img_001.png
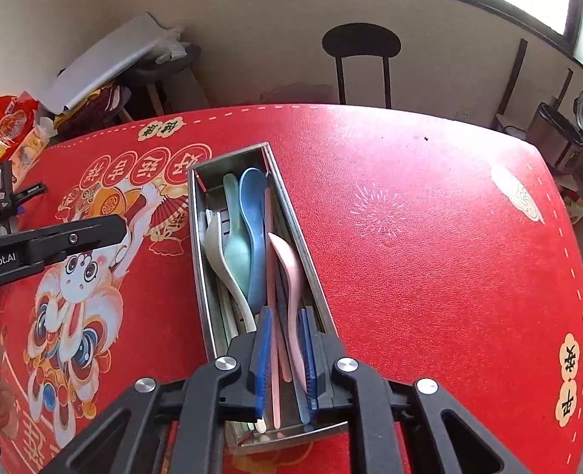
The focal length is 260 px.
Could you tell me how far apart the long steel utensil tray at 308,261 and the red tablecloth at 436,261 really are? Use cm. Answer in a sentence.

The Euclidean distance from the long steel utensil tray at 308,261 to the red tablecloth at 436,261 measures 13.7 centimeters.

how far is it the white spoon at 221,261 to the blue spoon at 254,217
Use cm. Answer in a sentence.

As the crow flies, the white spoon at 221,261 to the blue spoon at 254,217 is 6.2 centimeters.

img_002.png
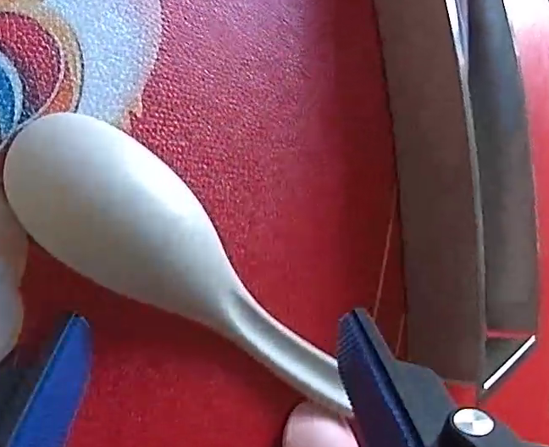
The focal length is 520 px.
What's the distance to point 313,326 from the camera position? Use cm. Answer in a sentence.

In camera coordinates, point 313,326 has a depth of 19.0 centimeters.

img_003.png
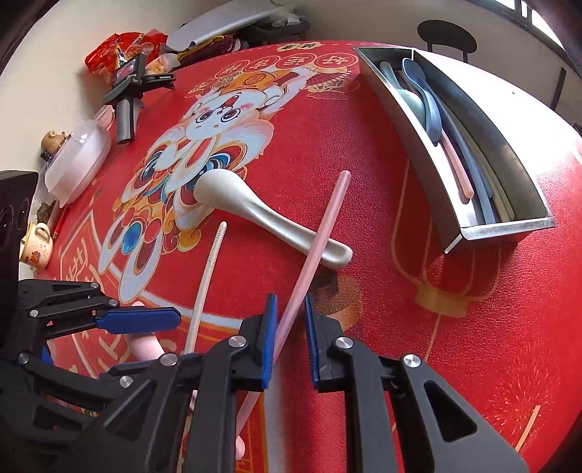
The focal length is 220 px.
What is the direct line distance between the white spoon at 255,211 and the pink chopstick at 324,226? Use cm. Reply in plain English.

Straight-line distance, the white spoon at 255,211 to the pink chopstick at 324,226: 5.2 centimeters.

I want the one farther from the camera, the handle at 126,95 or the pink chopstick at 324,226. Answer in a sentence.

Comparing the pink chopstick at 324,226 and the handle at 126,95, the more distant object is the handle.

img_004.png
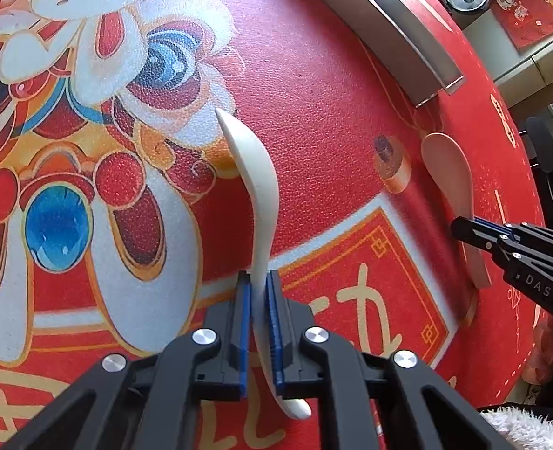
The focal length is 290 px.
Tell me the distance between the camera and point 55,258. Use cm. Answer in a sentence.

The scene depth at point 55,258 is 9.7 centimeters.

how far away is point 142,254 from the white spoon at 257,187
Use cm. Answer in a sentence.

As the crow flies, the white spoon at 257,187 to point 142,254 is 5.8 centimeters.

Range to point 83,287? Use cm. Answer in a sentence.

The scene depth at point 83,287 is 10.0 centimeters.

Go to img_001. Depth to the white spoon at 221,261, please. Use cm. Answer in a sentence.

The image puts the white spoon at 221,261 at a depth of 21.9 centimeters.

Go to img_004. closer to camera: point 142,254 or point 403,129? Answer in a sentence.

Comparing how far point 142,254 and point 403,129 are from the camera, the nearer is point 142,254.

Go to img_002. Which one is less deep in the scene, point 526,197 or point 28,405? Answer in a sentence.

Of point 526,197 and point 28,405, the one in front from the camera's view is point 28,405.

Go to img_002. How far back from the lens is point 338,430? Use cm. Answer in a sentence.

Looking through the camera, point 338,430 is about 17.9 centimeters away.

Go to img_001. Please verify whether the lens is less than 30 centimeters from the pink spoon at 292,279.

yes

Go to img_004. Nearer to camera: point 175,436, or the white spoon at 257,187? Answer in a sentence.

Between point 175,436 and the white spoon at 257,187, the one closer to the camera is point 175,436.

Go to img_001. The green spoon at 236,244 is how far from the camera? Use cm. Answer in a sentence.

The camera sees the green spoon at 236,244 at a depth of 24.8 centimeters.

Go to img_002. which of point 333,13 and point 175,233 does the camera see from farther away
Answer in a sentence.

Between point 333,13 and point 175,233, the greater distance from the camera belongs to point 333,13.

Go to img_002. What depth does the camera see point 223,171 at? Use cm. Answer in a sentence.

Point 223,171 sits 16.1 centimeters from the camera.

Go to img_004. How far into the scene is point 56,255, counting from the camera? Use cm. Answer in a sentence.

The estimated depth of point 56,255 from the camera is 9.7 centimeters.

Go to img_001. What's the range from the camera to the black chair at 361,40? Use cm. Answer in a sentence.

Looking through the camera, the black chair at 361,40 is about 61.2 centimeters away.

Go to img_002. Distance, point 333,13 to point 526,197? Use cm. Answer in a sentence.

Point 333,13 and point 526,197 are 15.0 centimeters apart.

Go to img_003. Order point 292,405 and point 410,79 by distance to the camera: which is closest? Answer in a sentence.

Of point 292,405 and point 410,79, the camera is closer to point 292,405.

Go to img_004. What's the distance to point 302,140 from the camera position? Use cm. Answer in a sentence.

Point 302,140 sits 16.5 centimeters from the camera.

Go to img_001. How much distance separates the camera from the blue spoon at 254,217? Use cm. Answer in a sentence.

The camera sees the blue spoon at 254,217 at a depth of 26.1 centimeters.

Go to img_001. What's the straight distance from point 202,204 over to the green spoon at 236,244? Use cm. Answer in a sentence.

Taking depth into account, point 202,204 and the green spoon at 236,244 are 7.3 centimeters apart.

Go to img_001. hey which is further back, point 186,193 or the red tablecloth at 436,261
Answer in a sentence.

Of point 186,193 and the red tablecloth at 436,261, the more distant from the viewpoint is point 186,193.

